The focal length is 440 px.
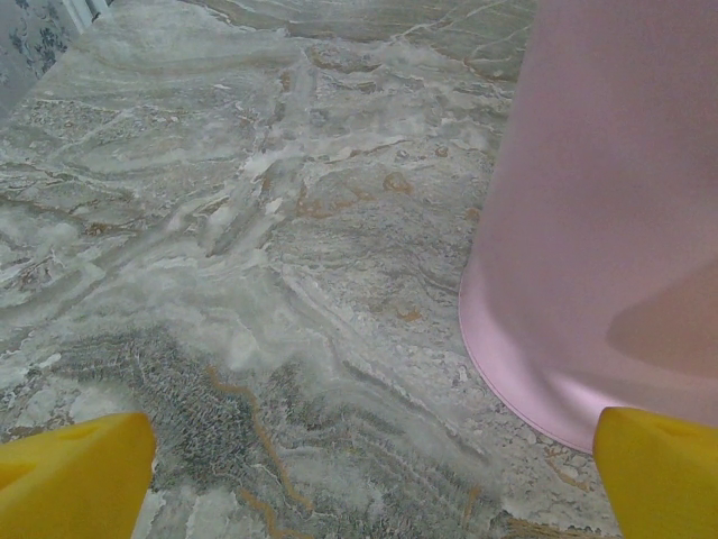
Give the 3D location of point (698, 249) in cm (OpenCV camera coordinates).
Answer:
(5.7, -0.3, 7.4)

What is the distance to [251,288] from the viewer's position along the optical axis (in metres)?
0.184

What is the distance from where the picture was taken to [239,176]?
224 millimetres

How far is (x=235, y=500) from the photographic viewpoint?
0.137m

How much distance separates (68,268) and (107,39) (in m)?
0.212

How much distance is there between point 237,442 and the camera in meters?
0.147

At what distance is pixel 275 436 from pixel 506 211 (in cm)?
10.4

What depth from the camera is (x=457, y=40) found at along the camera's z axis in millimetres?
301

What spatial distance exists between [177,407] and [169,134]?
0.161 m

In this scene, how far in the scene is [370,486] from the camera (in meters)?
0.139

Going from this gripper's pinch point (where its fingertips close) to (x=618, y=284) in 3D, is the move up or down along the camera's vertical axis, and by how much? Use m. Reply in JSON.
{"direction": "up", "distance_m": 0.032}

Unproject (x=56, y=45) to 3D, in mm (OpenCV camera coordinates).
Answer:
(-255, -186, 361)

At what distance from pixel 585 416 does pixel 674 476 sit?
0.060 metres

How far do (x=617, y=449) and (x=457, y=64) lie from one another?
0.260 metres

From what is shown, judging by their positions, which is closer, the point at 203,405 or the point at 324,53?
the point at 203,405

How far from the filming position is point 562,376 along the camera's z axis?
121 mm

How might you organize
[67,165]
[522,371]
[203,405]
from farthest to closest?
[67,165]
[203,405]
[522,371]

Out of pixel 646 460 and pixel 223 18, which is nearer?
pixel 646 460

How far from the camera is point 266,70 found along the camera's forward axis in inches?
11.18

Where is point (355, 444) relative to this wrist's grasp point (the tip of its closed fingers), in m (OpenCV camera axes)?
(-0.004, 0.023, 0.054)

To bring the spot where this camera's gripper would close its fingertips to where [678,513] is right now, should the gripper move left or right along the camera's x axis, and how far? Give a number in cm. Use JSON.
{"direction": "right", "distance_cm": 4.9}

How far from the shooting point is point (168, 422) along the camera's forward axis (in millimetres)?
152

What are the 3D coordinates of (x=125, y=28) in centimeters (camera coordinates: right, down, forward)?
(-17.8, -17.9, 32.3)

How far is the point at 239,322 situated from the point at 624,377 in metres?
0.132

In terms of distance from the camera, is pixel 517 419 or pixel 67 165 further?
pixel 67 165

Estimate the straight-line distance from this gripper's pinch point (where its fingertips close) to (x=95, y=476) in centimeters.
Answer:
5.1

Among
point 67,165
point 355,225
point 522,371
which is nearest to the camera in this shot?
point 522,371
